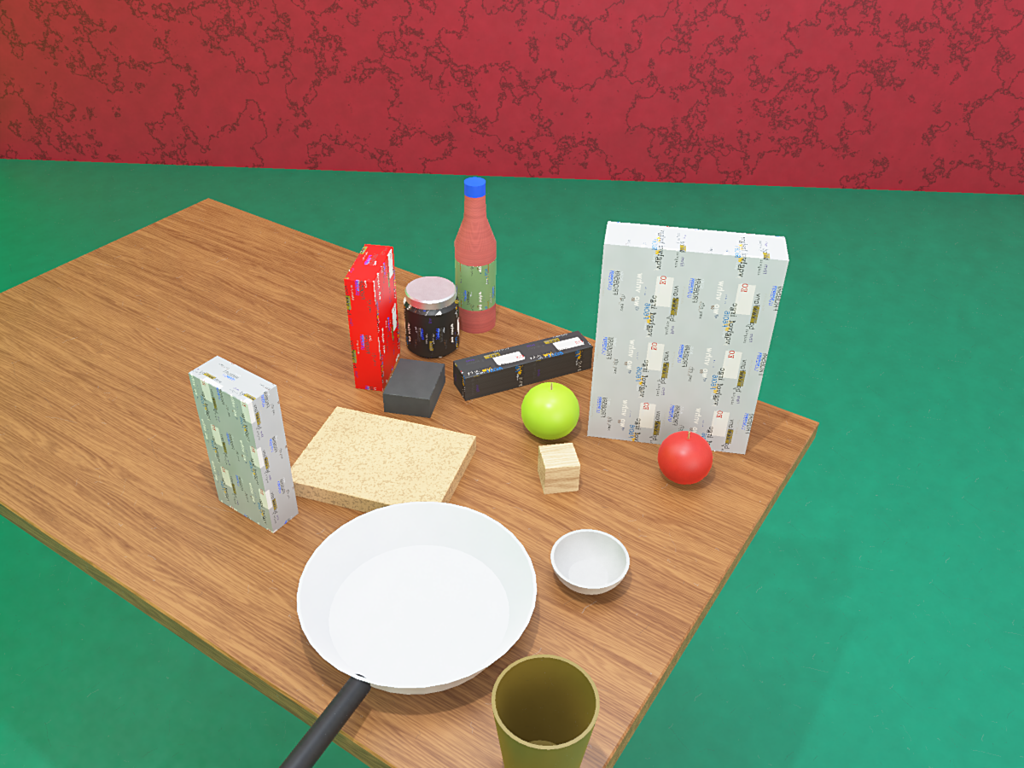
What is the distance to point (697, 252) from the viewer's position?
99.9 cm

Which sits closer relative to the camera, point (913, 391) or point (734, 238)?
point (734, 238)

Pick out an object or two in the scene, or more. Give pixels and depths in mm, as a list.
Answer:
- box (683, 333): 1063 mm

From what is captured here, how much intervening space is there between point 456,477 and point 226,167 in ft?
10.239

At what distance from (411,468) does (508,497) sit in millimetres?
121

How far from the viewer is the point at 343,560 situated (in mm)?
977

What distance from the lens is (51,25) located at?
3.501 meters

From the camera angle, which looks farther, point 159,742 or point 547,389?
point 159,742

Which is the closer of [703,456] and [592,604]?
[592,604]

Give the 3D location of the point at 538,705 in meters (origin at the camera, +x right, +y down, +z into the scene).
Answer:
(0.023, 0.284, 0.805)

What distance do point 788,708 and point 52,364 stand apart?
1.460 meters

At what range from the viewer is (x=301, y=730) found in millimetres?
1738

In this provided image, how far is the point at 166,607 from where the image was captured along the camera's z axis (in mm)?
946

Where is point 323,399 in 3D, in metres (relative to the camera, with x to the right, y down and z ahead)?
(-0.255, 0.021, 1.231)

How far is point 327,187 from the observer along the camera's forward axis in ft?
12.057

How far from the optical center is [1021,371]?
2.729 meters

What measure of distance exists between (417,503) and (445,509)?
31mm

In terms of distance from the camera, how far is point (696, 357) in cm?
108.1
